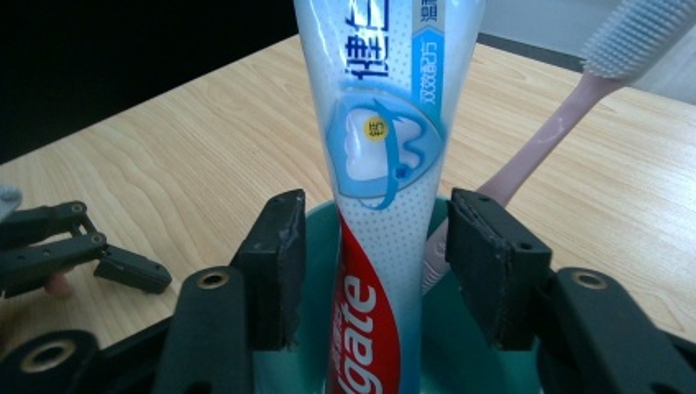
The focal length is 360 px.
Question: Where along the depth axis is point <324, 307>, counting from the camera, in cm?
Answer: Approximately 14.6cm

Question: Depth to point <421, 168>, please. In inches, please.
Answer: Approximately 3.5in

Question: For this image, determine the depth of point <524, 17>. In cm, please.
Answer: Approximately 141.0cm

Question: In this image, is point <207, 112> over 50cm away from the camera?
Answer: No

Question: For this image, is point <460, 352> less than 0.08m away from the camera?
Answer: No

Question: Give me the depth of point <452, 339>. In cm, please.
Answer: Approximately 15.8cm

